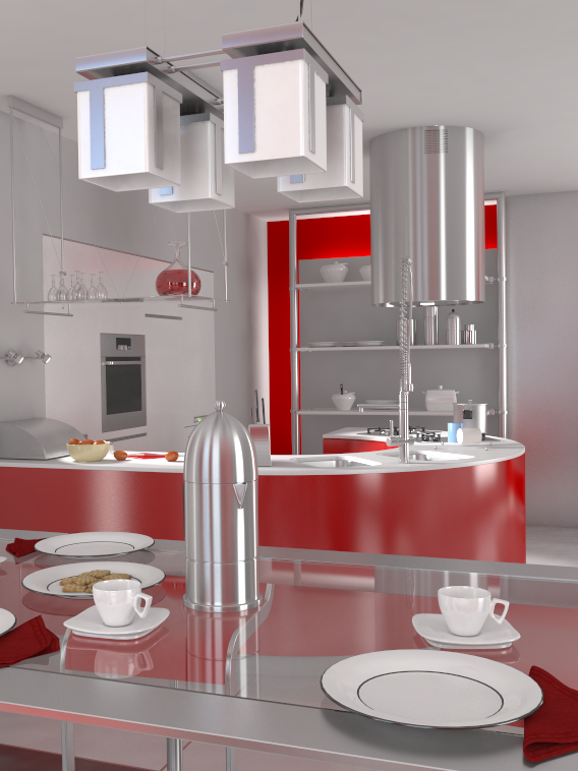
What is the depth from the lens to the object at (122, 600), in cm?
115.1
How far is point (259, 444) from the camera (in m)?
3.911
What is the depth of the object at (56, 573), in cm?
137.1
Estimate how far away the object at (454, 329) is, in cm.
689.7
